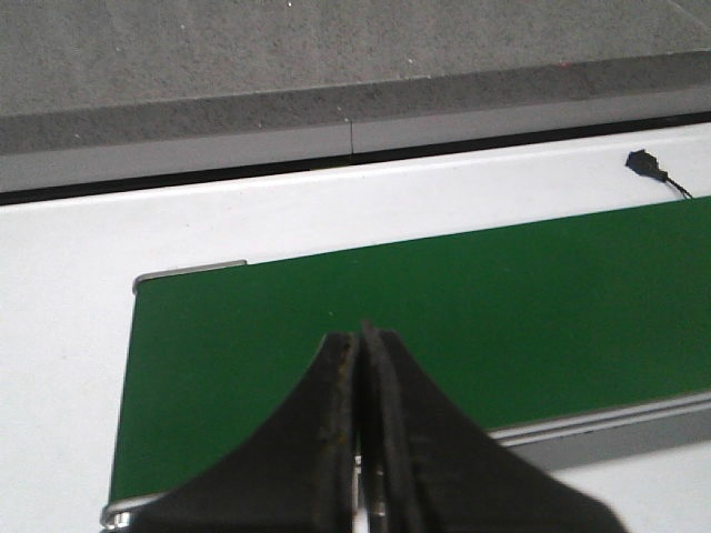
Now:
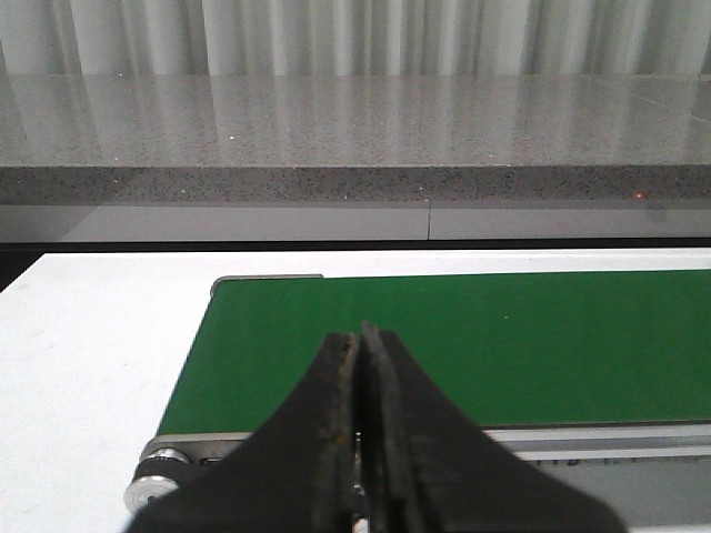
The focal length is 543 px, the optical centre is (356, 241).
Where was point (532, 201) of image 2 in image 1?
[455, 108]
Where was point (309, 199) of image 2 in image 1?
[220, 129]
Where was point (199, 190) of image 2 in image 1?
[94, 132]
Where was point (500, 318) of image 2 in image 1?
[421, 297]
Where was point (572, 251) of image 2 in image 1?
[494, 152]
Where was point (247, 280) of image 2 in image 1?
[169, 274]
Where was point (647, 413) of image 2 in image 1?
[544, 403]
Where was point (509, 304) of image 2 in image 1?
[429, 277]
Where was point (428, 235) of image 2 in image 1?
[352, 149]
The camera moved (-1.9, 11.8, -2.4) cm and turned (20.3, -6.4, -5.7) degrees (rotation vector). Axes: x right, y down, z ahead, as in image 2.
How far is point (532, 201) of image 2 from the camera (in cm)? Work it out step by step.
Same point in image 1: (455, 108)
Lens distortion: small
Without the rotation = (455, 108) rotated by (-20.3, 6.4, 5.7) degrees = (520, 316)
Parallax in y = 316 - 201 = 115 px
Pixels from centre = 316 - 241 = 75 px
Depth = (focal length * move down - pixels from centre * move ahead) / parallax = (543 * 11.8 - 75 * (-2.4)) / 115 = (6407.4 - (-180)) / 115 = 6587.4 / 115 = 57.3 cm
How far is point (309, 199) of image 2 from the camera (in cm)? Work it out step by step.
Same point in image 1: (220, 129)
Lens distortion: small
Without the rotation = (220, 129) rotated by (-20.3, 6.4, 5.7) degrees = (287, 314)
Parallax in y = 314 - 199 = 115 px
Pixels from centre = 314 - 241 = 73 px
Depth = (focal length * move down - pixels from centre * move ahead) / parallax = (543 * 11.8 - 73 * (-2.4)) / 115 = (6407.4 - (-175.2)) / 115 = 6582.6 / 115 = 57.2 cm
